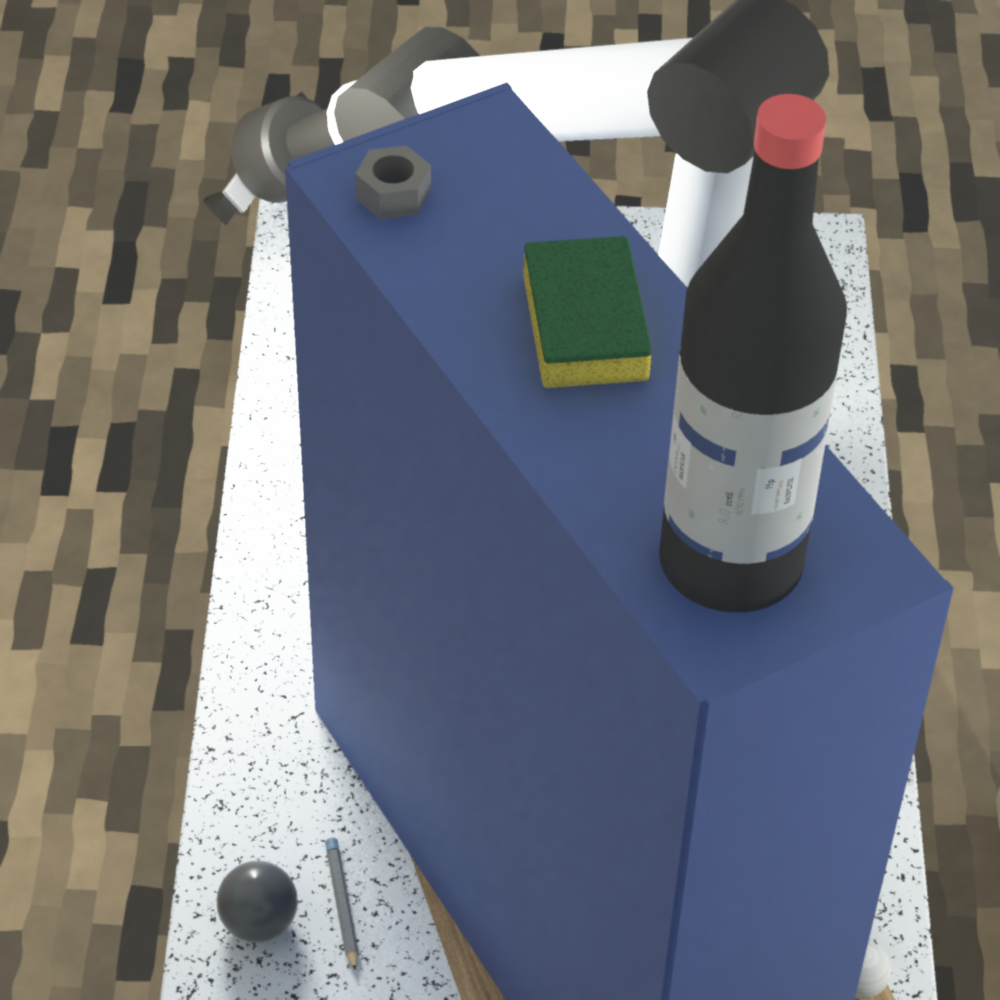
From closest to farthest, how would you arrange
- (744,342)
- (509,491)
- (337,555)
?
(744,342)
(509,491)
(337,555)

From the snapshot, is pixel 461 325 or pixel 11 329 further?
pixel 11 329

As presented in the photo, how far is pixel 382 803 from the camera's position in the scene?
1.91 m

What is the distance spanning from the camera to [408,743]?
1.79m

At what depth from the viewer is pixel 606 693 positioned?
1426mm

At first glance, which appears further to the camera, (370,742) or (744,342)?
(370,742)

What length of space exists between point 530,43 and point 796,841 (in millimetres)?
2594

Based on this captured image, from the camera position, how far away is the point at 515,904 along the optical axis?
171.8cm

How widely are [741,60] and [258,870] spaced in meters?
0.64

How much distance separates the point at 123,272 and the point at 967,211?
117.7 centimetres

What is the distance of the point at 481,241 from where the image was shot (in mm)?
1529

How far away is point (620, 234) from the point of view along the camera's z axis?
5.037 feet

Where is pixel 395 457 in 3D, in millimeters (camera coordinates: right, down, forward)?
(-63, -26, 1589)

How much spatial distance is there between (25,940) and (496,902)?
128.1 cm

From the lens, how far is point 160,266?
359.7cm

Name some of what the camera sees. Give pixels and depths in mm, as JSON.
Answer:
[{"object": "pencil", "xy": [342, 900], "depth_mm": 1862}, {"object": "nut", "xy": [389, 170], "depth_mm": 1554}]

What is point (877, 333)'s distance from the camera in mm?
3541

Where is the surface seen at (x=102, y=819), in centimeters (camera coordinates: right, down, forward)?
(-45.3, 36.4, 301.0)
